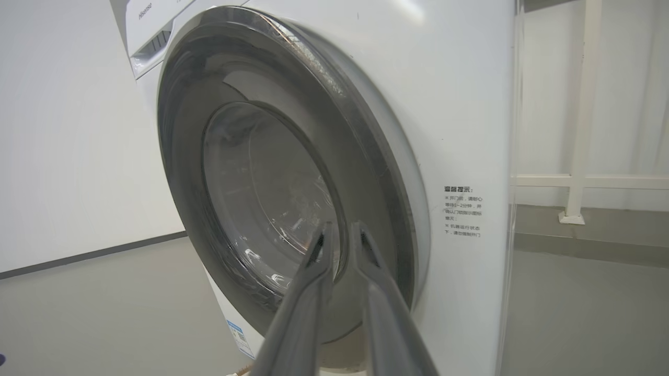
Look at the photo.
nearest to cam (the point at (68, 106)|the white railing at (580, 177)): the white railing at (580, 177)
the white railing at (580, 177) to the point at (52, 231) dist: 2.3 metres
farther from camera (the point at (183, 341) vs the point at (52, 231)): the point at (52, 231)
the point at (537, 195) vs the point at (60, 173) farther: the point at (60, 173)
